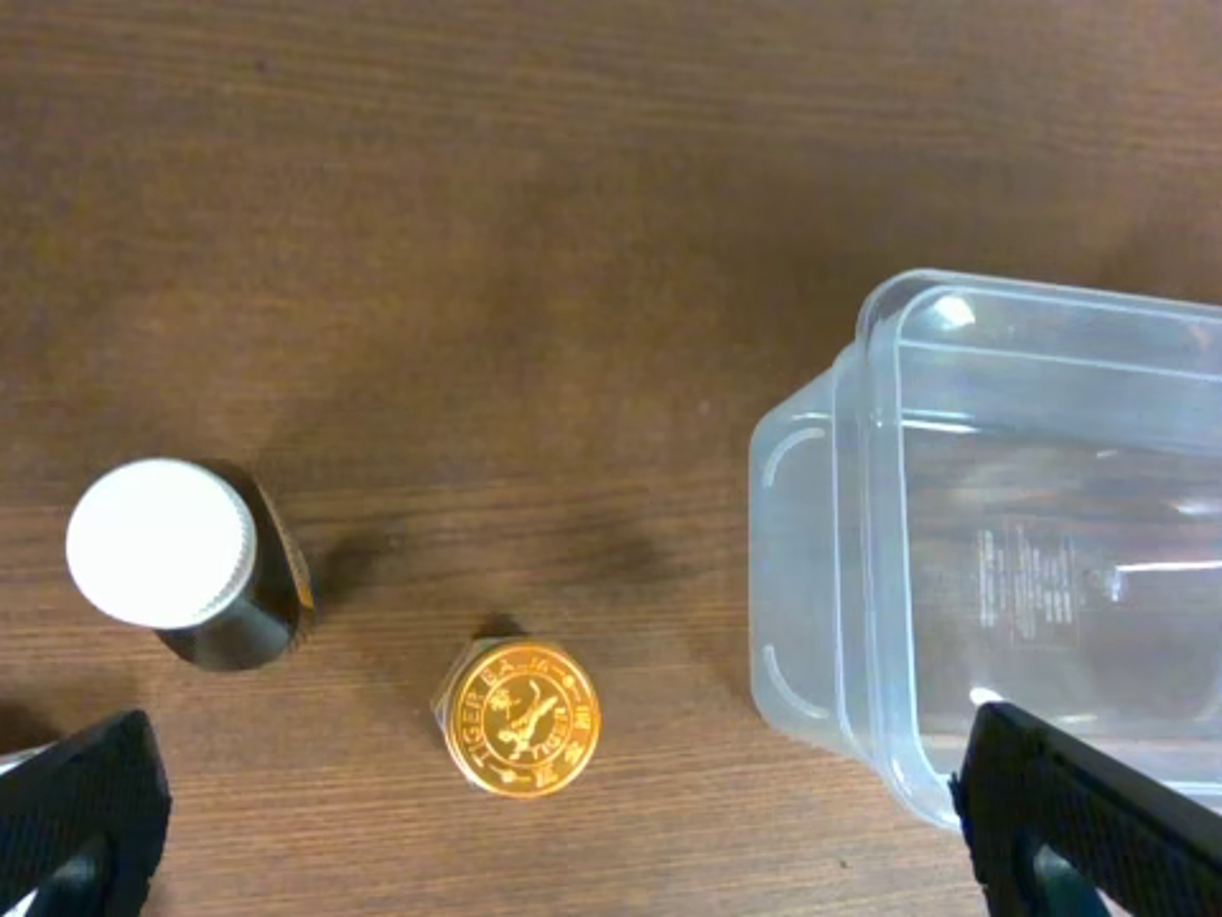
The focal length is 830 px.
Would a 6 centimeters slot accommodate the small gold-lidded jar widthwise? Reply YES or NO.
YES
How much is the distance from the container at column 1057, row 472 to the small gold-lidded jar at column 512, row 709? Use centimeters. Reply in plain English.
Close to 24.0 centimeters.
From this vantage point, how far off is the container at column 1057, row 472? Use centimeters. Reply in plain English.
Maybe 32.0 centimeters.
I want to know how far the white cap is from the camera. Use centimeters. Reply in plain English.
14.7 centimeters or so.
